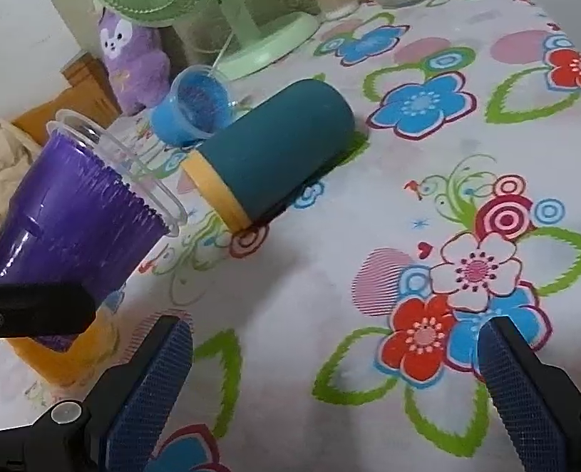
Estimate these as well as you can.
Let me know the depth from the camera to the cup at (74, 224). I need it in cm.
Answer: About 14.7 cm.
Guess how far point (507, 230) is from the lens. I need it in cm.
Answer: About 18.2 cm.
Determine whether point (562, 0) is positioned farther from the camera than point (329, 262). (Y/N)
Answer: Y.
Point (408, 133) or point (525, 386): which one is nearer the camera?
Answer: Point (525, 386).
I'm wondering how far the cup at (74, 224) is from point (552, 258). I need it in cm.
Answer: About 18.9 cm.
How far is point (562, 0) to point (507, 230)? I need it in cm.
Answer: About 58.5 cm.
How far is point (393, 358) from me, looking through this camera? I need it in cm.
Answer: About 17.0 cm.
